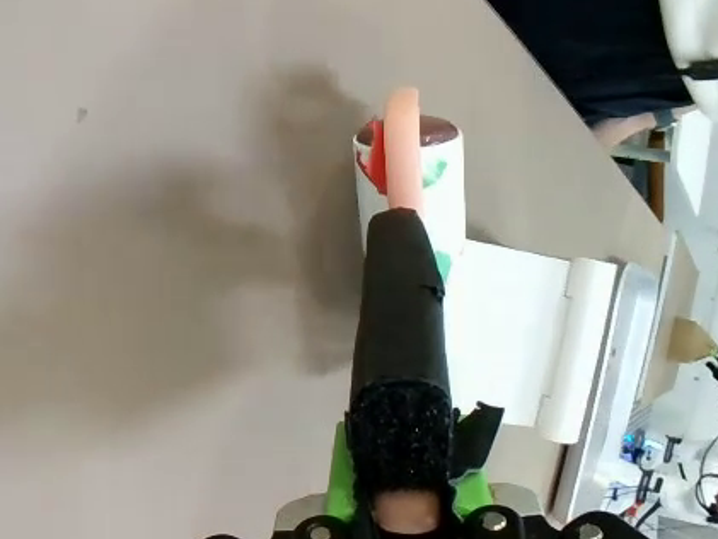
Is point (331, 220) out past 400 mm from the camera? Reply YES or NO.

NO

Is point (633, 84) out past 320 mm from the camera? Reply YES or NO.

YES

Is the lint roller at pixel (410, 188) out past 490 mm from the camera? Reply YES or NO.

NO

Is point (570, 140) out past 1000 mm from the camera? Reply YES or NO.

NO

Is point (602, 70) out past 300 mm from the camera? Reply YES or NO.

YES

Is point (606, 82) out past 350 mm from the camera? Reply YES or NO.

YES

